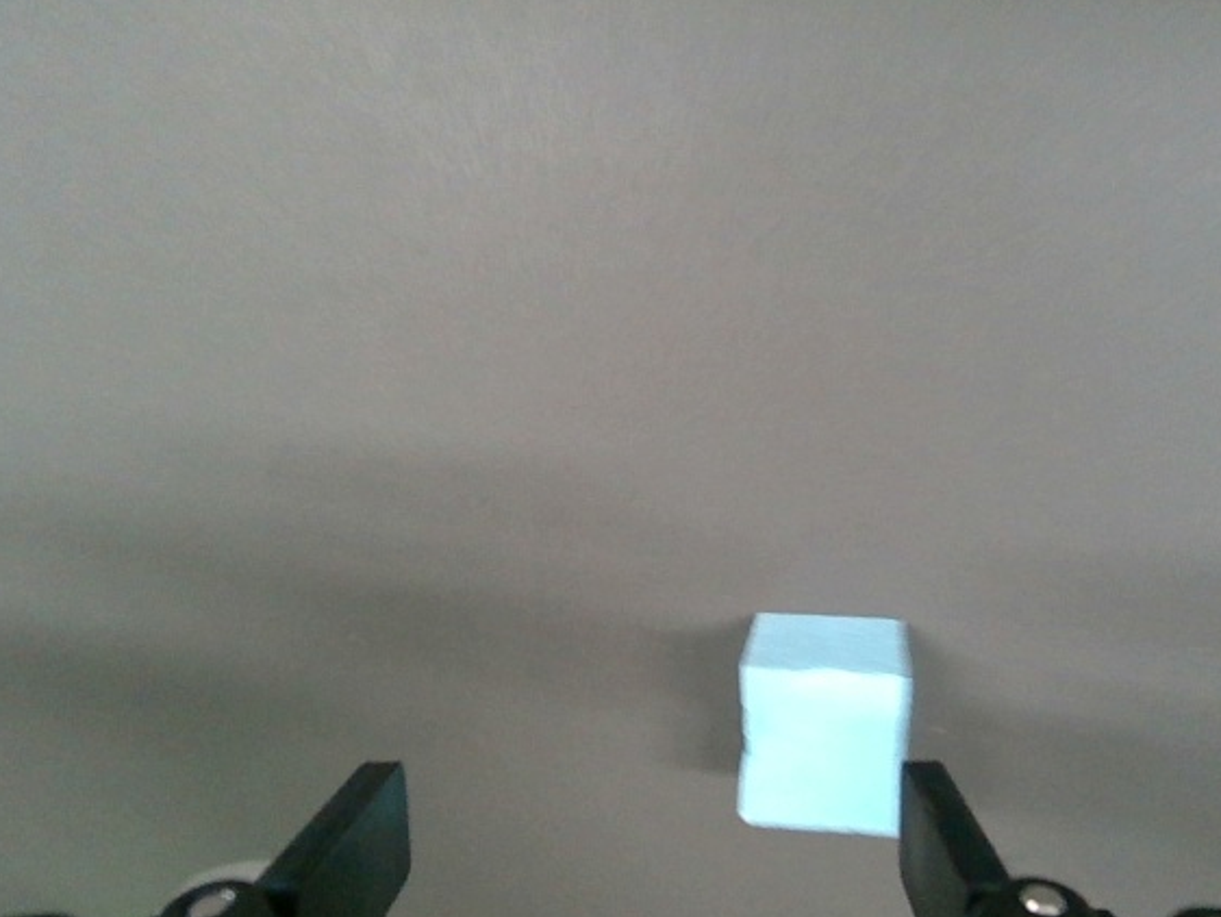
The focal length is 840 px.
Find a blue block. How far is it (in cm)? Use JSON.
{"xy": [824, 681], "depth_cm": 29.4}
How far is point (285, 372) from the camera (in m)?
0.37
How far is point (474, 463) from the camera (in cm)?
36.1
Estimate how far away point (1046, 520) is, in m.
0.33
